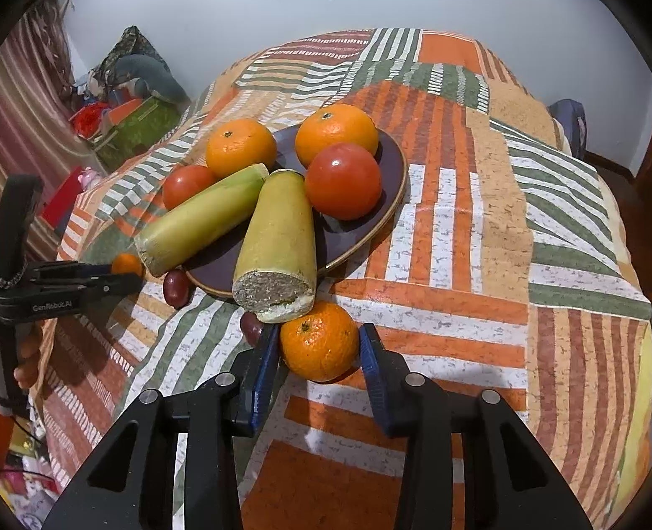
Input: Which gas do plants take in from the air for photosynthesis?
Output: Carbon dioxide
Input: Quick sanity check: the dark plate seen at [354, 236] more than 260 mm out from the camera? Return JSON.
Output: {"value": false}
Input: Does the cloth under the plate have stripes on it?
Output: Yes, the cloth has stripes in several colours.
Input: Check whether the spot at [346, 353] lies at a greater depth than the spot at [399, 386]. Return JSON.
Output: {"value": true}
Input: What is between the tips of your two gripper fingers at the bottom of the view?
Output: A round orange citrus fruit is between your fingertips.
Input: What's the camera depth reading for the spot at [402, 279] (mm)? Return JSON.
Output: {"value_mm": 132}
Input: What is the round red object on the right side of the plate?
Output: It is a tomato.
